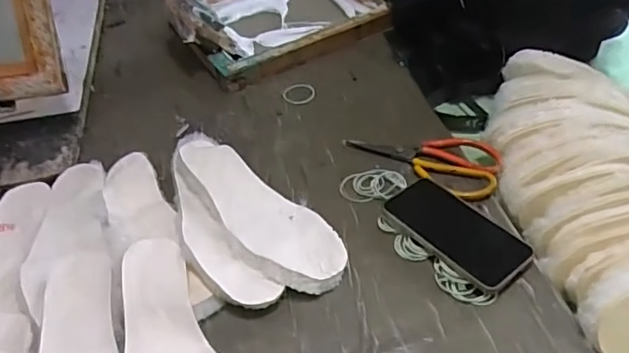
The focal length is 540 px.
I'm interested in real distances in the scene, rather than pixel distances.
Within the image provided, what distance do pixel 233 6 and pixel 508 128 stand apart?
58.2 centimetres

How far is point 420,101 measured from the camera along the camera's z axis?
0.77 metres

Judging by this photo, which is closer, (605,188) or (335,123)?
(605,188)

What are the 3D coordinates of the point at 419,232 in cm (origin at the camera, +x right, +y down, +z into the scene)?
(11.3, 6.1, 58.2)

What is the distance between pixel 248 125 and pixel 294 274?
0.29 metres

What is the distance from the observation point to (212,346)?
20.19 inches

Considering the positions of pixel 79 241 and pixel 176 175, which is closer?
pixel 79 241

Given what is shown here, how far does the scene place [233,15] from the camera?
100.2 cm

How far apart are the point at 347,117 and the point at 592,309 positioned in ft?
1.33

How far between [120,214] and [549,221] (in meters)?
0.48

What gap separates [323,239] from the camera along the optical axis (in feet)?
1.91

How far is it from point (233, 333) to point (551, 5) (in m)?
0.61

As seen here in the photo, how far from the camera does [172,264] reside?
1.825 feet

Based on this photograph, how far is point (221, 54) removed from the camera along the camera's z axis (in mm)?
870

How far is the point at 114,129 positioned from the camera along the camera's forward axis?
0.80 metres

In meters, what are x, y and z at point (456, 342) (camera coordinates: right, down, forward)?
(0.132, 0.154, 0.502)

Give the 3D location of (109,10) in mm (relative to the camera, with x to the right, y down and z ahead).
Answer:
(-408, -332, 1080)

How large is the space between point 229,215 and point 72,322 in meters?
0.19

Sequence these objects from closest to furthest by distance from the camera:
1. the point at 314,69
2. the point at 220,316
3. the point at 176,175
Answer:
the point at 220,316
the point at 176,175
the point at 314,69

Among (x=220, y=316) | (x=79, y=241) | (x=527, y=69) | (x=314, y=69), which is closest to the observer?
(x=220, y=316)

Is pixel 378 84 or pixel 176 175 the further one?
pixel 378 84

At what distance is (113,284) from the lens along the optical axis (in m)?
0.54

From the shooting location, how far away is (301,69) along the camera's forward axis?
2.871ft
